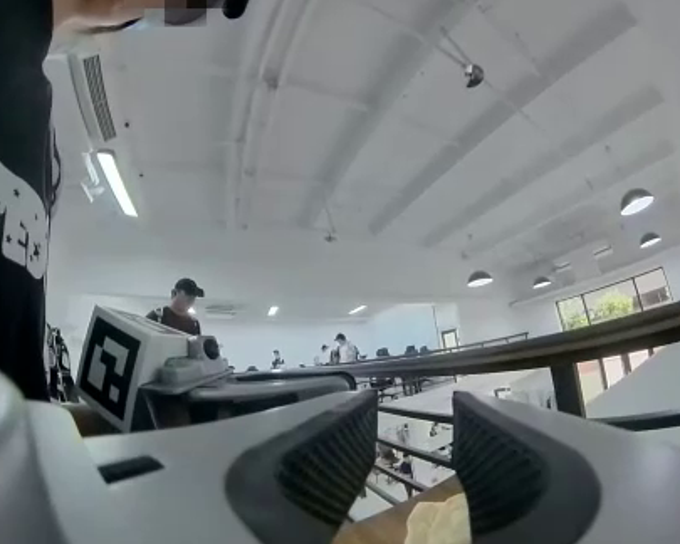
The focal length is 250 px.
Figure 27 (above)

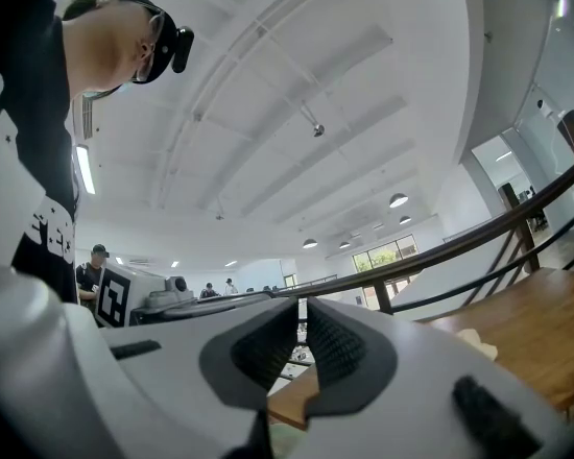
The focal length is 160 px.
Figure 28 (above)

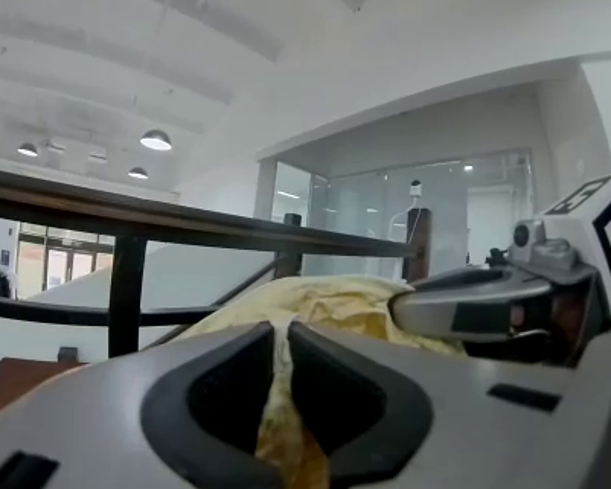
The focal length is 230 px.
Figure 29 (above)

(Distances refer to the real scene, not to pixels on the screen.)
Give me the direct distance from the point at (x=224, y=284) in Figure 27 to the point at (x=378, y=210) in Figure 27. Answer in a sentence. The estimated distance from the point at (x=378, y=210) in Figure 27 to the point at (x=224, y=284) in Figure 27 is 10.6 feet.
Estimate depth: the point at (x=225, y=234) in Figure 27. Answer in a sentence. The point at (x=225, y=234) in Figure 27 sits 15.6 feet from the camera.
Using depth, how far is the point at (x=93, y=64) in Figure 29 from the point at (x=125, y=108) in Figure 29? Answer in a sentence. The vector from the point at (x=93, y=64) in Figure 29 to the point at (x=125, y=108) in Figure 29 has a length of 4.2 feet.
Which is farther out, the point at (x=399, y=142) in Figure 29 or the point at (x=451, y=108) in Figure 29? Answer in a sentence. Of the point at (x=399, y=142) in Figure 29 and the point at (x=451, y=108) in Figure 29, the one sitting further away is the point at (x=399, y=142) in Figure 29.
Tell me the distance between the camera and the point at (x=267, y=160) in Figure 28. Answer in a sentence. The depth of the point at (x=267, y=160) in Figure 28 is 11.6 feet.
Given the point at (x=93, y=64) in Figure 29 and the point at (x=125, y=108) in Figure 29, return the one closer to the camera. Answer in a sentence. From the camera's viewpoint, the closer of the point at (x=93, y=64) in Figure 29 and the point at (x=125, y=108) in Figure 29 is the point at (x=93, y=64) in Figure 29.
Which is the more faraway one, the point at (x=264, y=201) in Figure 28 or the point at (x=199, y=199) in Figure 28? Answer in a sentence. Out of the point at (x=264, y=201) in Figure 28 and the point at (x=199, y=199) in Figure 28, the one further from the camera is the point at (x=264, y=201) in Figure 28.
